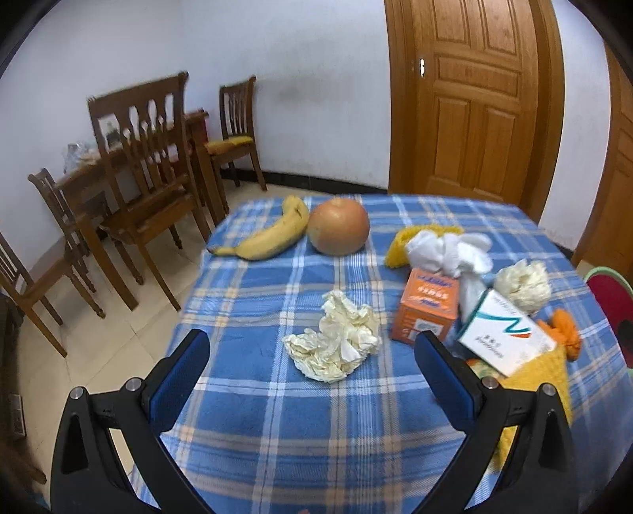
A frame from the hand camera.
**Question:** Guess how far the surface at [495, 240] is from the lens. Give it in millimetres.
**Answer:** approx. 286 mm

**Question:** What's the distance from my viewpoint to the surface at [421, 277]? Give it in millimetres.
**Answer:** approx. 186 mm

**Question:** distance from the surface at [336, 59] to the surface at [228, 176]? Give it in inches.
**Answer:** approx. 55.5 in

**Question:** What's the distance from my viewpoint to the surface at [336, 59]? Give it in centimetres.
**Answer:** approx. 103.6 cm

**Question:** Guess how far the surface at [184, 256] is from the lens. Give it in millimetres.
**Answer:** approx. 1277 mm

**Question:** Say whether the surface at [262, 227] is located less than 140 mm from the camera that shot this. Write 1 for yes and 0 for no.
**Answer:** 0

